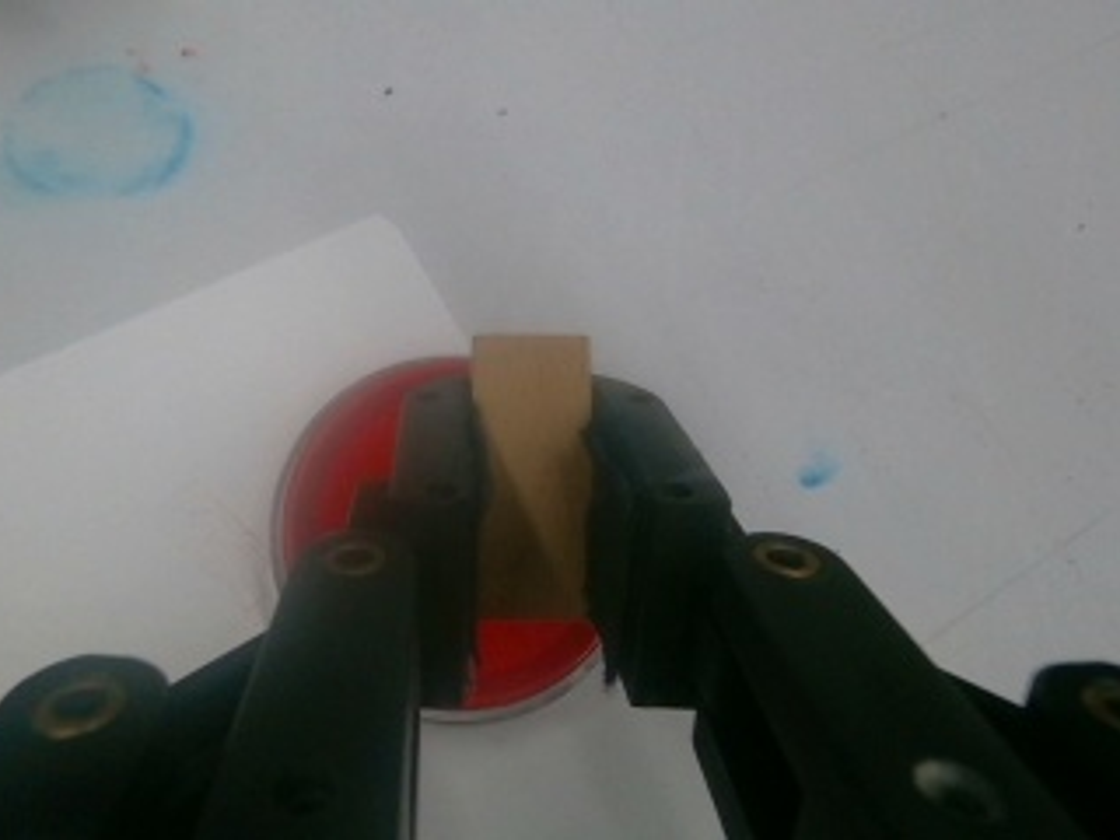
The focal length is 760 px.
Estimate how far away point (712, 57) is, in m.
0.238
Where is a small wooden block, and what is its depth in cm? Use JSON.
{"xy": [530, 369], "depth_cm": 9.7}
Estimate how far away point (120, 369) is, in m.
0.180
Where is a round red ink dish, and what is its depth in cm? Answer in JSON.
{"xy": [533, 656], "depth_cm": 15.2}
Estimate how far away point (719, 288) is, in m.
0.207
